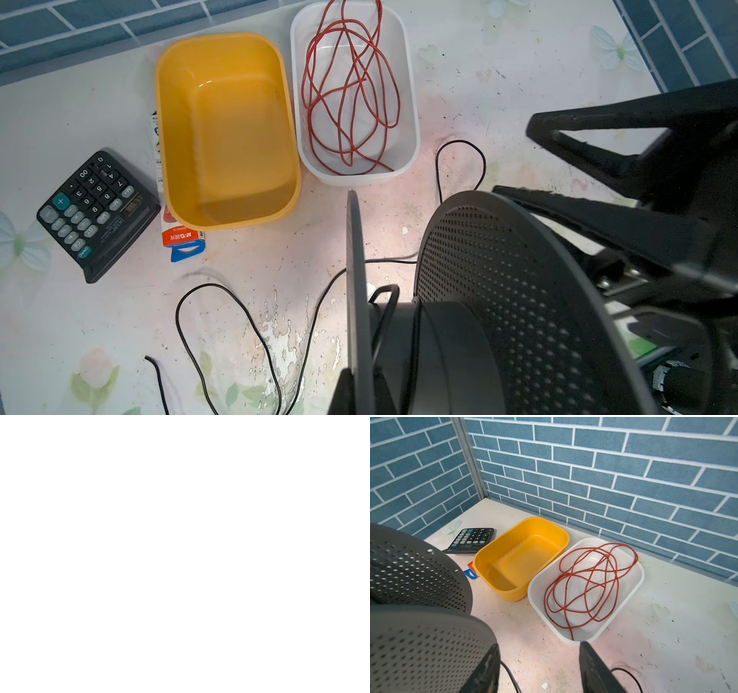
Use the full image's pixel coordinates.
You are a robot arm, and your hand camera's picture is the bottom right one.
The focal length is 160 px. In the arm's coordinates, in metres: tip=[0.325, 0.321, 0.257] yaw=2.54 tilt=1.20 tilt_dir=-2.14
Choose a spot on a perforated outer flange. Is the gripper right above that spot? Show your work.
Perforated outer flange: pixel (385, 572)
Where the gripper would land: (548, 690)
Gap right in the picture ≈ -0.099 m
Gap up in the picture ≈ 0.040 m
Picture right, in the arm's axes = (cos(yaw), sin(yaw)) = (cos(2.54), sin(2.54)) = (-0.824, 0.566)
Picture up, in the arm's axes = (-sin(yaw), cos(yaw)) = (-0.566, -0.824)
Move = gap right × picture right + gap up × picture up = -0.099 × (-0.824, 0.566) + 0.040 × (-0.566, -0.824) = (0.059, -0.089) m
New position = tip + move = (0.325, 0.321) + (0.059, -0.089) = (0.384, 0.232) m
Distance to move = √(0.059² + (-0.089)²) = 0.107 m
Lined up (within 0.02 m)? 0.107 ≥ 0.02, so no
